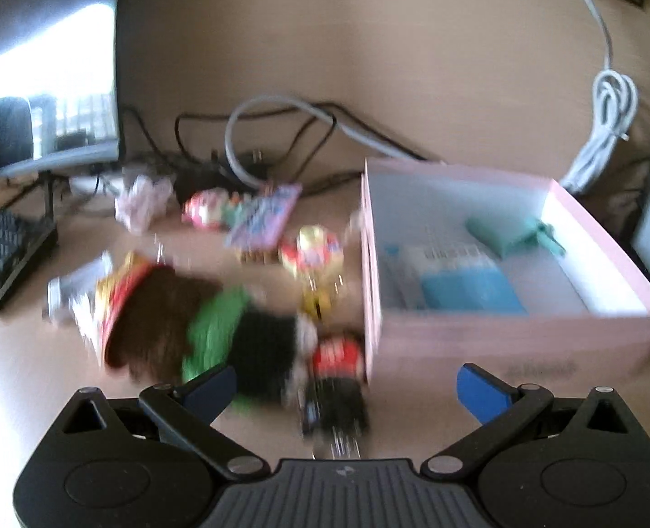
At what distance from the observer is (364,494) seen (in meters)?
0.047

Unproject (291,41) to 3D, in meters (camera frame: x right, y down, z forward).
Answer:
(-0.039, -0.248, 0.319)

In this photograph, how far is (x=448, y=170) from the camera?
29.4cm

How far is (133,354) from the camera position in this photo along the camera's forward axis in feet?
0.543

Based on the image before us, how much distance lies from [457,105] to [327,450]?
1.087ft

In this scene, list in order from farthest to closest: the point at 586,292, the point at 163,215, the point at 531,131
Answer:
the point at 163,215
the point at 531,131
the point at 586,292

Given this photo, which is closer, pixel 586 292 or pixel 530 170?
pixel 586 292

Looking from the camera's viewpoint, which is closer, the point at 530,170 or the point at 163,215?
the point at 530,170

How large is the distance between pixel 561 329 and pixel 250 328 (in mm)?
165

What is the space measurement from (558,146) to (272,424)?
14.60 inches

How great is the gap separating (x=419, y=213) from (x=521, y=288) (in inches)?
4.66

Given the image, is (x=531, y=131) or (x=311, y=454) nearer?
(x=311, y=454)

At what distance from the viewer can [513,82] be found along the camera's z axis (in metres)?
0.271

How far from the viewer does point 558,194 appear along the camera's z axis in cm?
26.7

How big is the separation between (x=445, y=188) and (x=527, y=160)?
0.112 meters

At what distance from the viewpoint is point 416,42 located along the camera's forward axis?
11.17 inches

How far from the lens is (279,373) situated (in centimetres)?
16.7

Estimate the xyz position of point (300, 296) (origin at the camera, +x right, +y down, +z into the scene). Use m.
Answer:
(-0.018, 0.024, 0.249)

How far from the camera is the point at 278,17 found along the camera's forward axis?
30.5cm

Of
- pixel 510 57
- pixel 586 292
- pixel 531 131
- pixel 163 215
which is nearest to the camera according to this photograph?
pixel 586 292

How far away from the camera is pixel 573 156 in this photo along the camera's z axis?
0.285 meters

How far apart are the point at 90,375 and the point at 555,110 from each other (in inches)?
18.63

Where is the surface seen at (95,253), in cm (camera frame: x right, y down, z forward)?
(-25.3, -1.7, 31.4)
